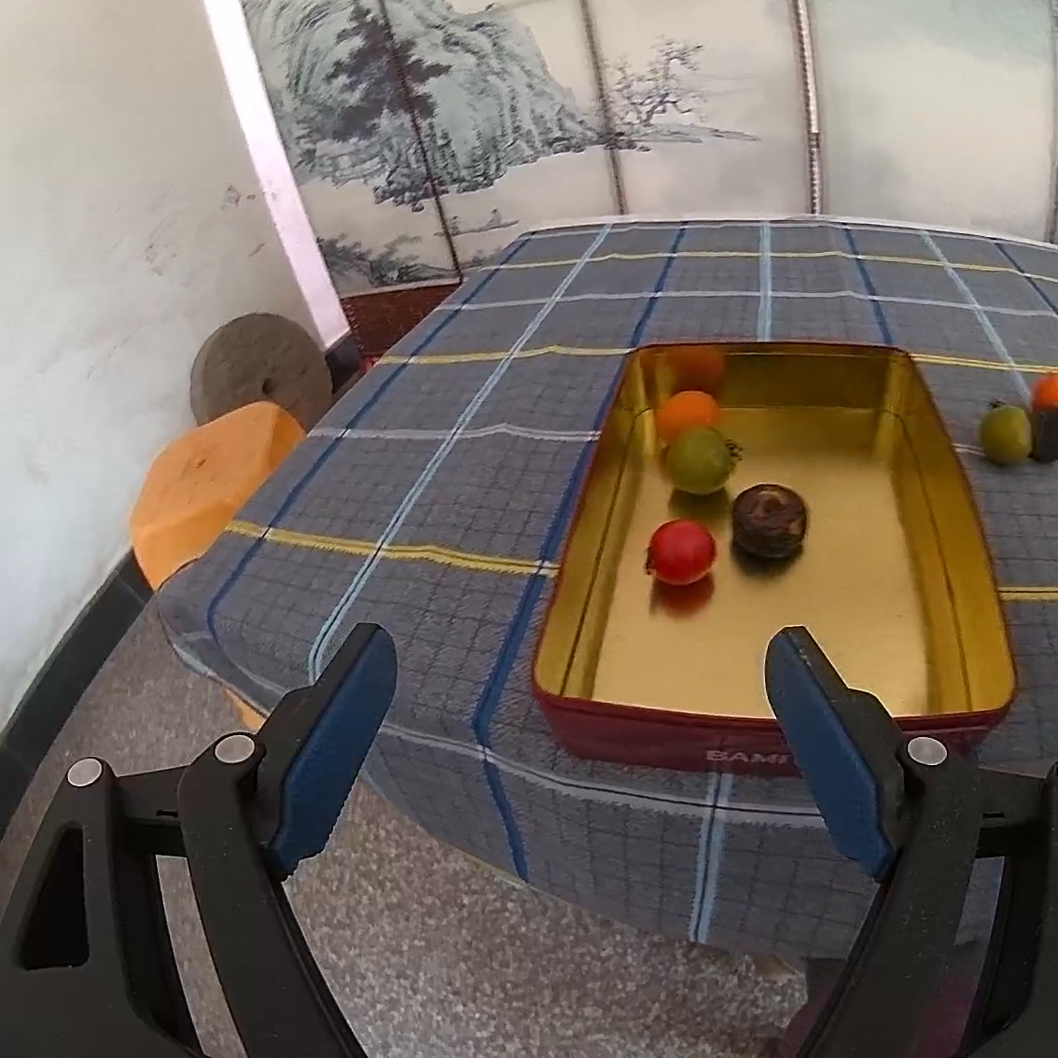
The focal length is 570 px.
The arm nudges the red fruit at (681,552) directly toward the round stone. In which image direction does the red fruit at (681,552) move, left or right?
Left.
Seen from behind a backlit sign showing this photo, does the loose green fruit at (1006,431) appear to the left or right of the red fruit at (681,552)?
Left.
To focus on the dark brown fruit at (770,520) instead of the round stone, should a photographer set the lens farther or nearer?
Nearer.
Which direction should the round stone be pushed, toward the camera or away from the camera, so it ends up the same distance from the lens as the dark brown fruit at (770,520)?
Toward the camera.
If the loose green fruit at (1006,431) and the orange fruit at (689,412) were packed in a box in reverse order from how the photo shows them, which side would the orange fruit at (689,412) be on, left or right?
Right.
